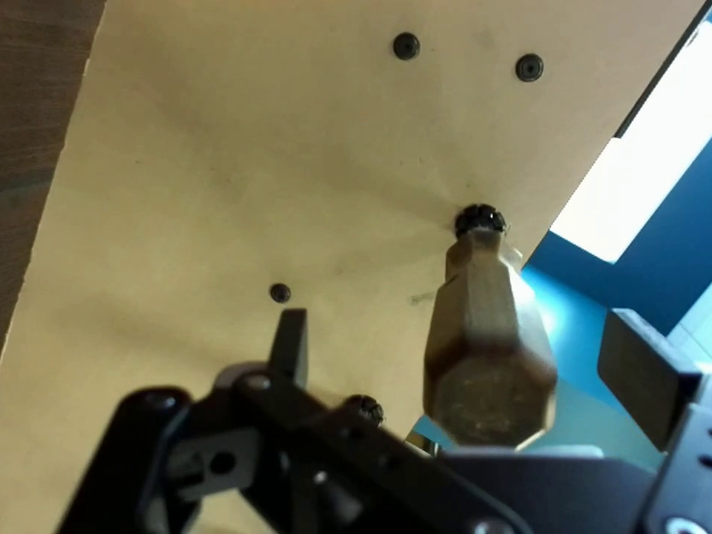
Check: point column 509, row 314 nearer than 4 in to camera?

no

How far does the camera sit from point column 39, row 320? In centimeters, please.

41.5 cm

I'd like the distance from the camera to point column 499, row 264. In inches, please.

7.9 in

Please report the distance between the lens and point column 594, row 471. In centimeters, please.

9.2 cm

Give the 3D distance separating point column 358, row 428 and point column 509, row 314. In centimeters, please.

7.4 cm

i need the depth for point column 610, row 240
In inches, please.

125.4 in

